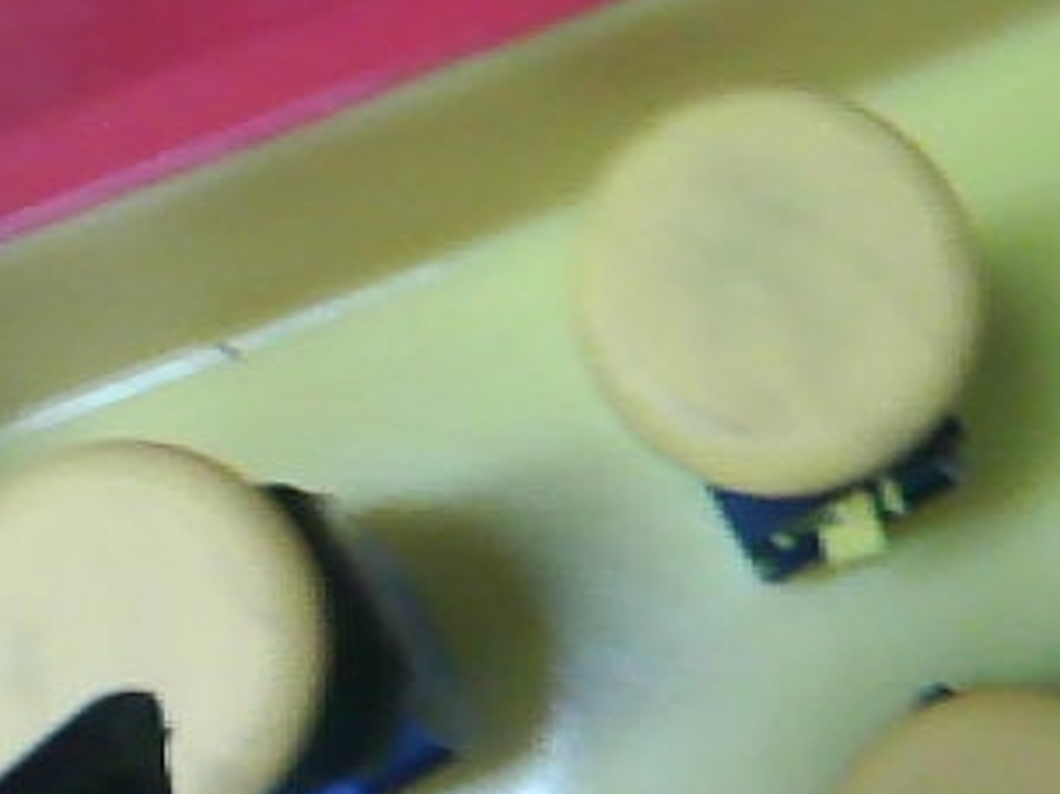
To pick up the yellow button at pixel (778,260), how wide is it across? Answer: 37 mm
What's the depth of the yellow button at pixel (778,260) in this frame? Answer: 157 mm
